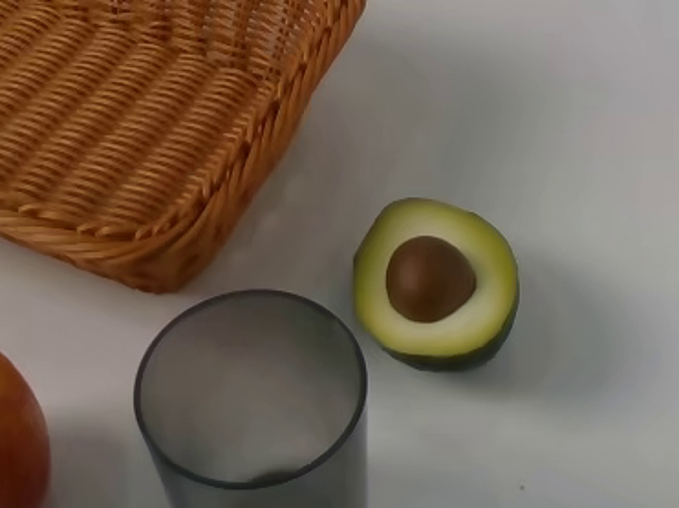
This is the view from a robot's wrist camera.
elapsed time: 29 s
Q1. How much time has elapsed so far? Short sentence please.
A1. 29 s have elapsed.

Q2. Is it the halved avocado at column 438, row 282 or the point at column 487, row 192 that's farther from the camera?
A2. the point at column 487, row 192

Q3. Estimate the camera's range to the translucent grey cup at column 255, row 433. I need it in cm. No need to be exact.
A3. approx. 40 centimeters

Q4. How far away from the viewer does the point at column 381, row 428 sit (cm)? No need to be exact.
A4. approx. 43 centimeters

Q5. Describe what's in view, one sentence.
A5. A white surface with a woven basket, a halved avocado, a translucent grey cup and part of a reddish-orange round object at the left edge.

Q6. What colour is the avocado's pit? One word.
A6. Brown

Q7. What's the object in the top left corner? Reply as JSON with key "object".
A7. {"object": "wicker basket"}

